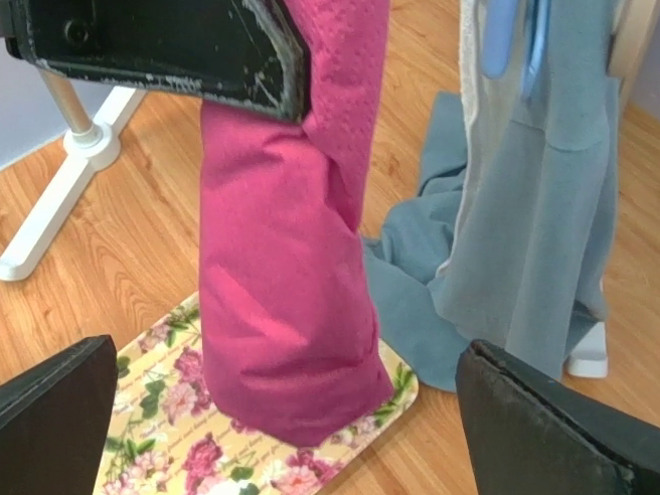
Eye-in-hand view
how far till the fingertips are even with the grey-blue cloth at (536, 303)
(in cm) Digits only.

11.1

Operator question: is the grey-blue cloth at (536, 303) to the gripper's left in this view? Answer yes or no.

no

